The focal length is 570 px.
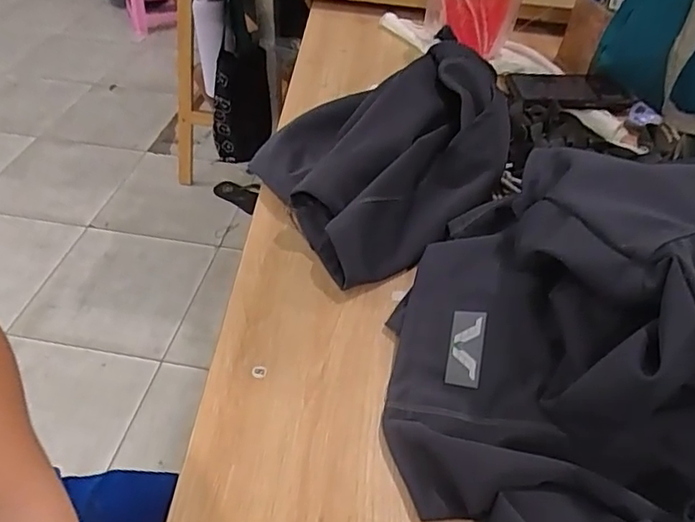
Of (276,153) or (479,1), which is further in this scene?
(479,1)

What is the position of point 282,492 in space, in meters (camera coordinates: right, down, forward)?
(-0.043, 0.154, 0.383)

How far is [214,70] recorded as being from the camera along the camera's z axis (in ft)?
3.989

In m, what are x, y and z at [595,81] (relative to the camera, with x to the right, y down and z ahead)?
(0.347, -0.251, 0.787)

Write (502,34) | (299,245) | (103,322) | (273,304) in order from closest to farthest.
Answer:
(273,304) → (299,245) → (502,34) → (103,322)

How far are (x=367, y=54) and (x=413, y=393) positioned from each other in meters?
0.723

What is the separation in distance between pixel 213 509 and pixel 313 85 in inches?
39.51

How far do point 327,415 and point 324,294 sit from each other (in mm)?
120

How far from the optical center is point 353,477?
392mm

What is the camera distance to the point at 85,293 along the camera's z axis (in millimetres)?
1487

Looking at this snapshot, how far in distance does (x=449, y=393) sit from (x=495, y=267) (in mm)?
107

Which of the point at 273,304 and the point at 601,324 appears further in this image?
the point at 273,304

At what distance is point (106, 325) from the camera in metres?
1.419

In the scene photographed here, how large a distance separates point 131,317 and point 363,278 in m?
1.100

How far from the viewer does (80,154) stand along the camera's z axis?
192.4 cm

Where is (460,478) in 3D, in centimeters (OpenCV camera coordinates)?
(7.4, 14.2, 37.4)

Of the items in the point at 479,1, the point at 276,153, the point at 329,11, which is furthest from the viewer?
the point at 329,11

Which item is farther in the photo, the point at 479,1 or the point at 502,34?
the point at 502,34

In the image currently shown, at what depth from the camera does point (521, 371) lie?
417 millimetres

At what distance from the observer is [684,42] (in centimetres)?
47.2

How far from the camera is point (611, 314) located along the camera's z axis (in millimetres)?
365

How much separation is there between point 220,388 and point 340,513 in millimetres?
133

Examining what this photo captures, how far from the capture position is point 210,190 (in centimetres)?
183.0
